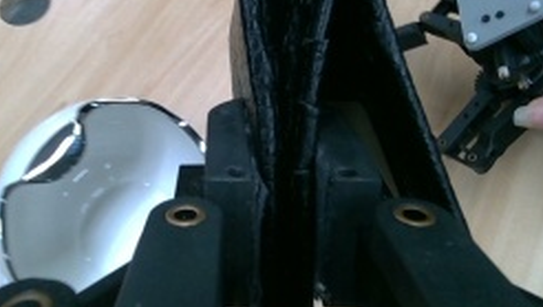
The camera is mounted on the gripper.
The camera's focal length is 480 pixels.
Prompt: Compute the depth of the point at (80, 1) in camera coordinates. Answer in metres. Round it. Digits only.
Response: 0.43

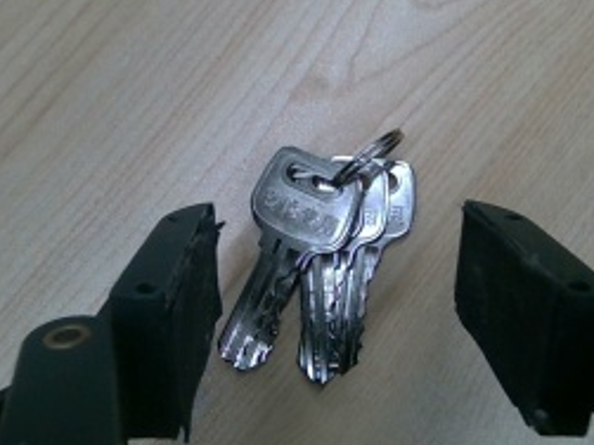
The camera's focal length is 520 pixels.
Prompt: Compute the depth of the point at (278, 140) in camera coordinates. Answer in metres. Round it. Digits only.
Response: 0.13

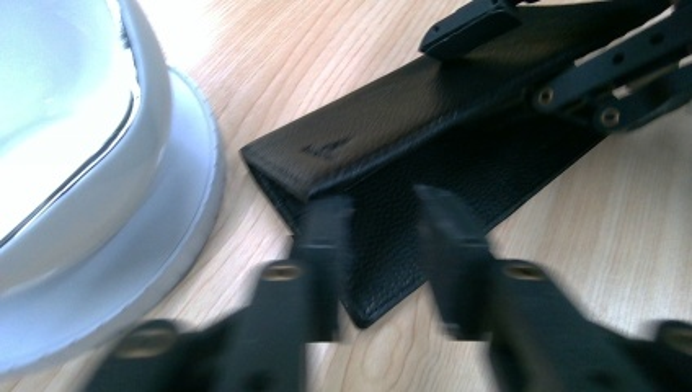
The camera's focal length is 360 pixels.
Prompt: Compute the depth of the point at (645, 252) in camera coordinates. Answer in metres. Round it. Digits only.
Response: 0.17

